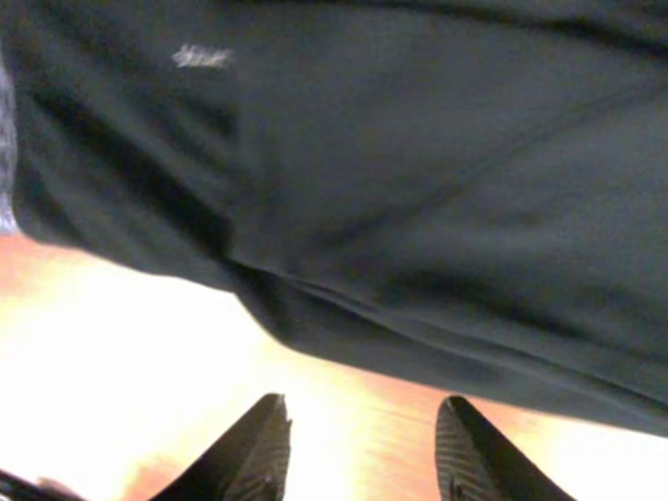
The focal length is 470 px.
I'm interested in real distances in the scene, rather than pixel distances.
The straight-line distance between pixel (357, 115) and pixel (579, 51) is 96mm.
The distance between the lens and pixel (233, 150) is 257mm.
From where the picture was taken, pixel (657, 278) is about 188mm away.
The camera sees pixel (596, 287) at a depth of 201mm.
